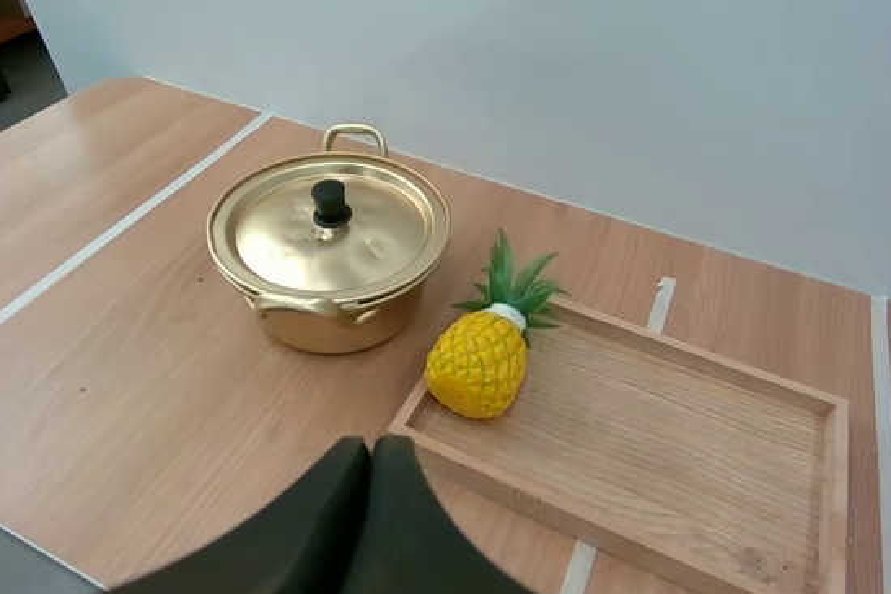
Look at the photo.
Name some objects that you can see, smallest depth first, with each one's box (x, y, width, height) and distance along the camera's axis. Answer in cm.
1. yellow toy pineapple: [427, 229, 137, 191]; 37.2 cm
2. gold pot: [207, 124, 243, 229]; 42.3 cm

